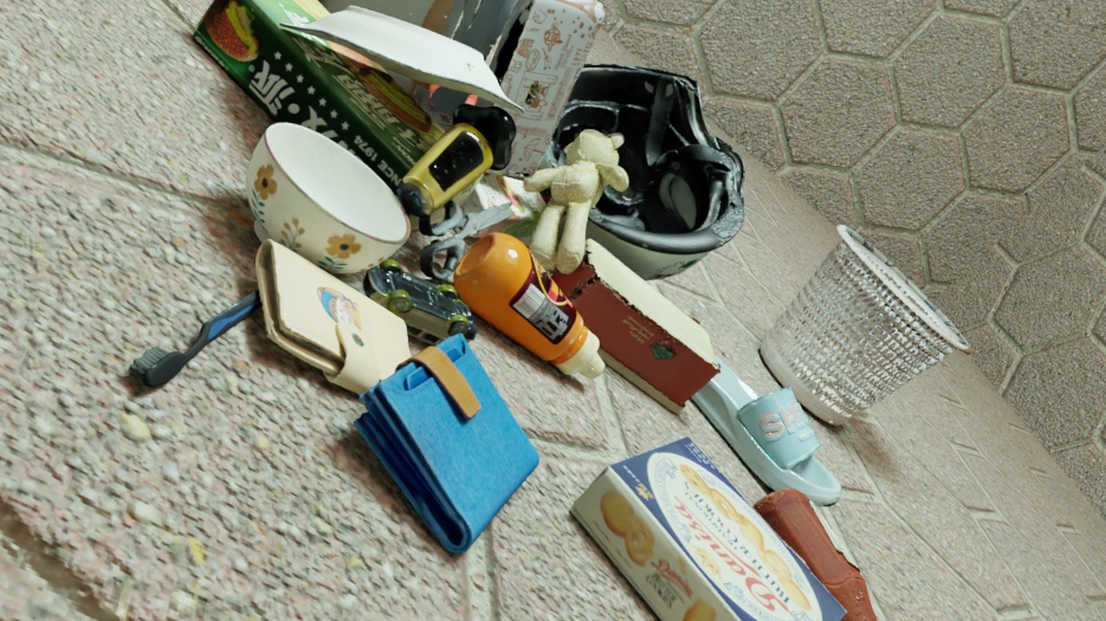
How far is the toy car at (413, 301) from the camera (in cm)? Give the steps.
Edge pixels: (363, 279), (477, 331)
Real size ≈ 8.7 cm
Apparent size = √((477 − 363)² + (331 − 279)²) = 125 px
Focal length ≈ 1090 px
Depth = focal length × real size / apparent size = 1090 × 8.7 / 125 = 75.9 cm
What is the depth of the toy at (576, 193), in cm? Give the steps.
Edge pixels: (618, 133), (537, 262)
Real size ≈ 14.0 cm
Apparent size = √((618 − 537)² + (262 − 133)²) = 152 px
Depth = focal length × real size / apparent size = 1090 × 14.0 / 152 = 100.4 cm
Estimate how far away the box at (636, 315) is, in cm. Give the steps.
Edge pixels: (558, 272), (701, 388)
Real size ≈ 17.2 cm
Apparent size = √((701 − 558)² + (388 − 272)²) = 184 px
Depth = focal length × real size / apparent size = 1090 × 17.2 / 184 = 101.9 cm
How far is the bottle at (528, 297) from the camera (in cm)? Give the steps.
Edge pixels: (481, 237), (594, 378)
Real size ≈ 14.6 cm
Apparent size = √((594 − 481)² + (378 − 237)²) = 181 px
Depth = focal length × real size / apparent size = 1090 × 14.6 / 181 = 87.9 cm
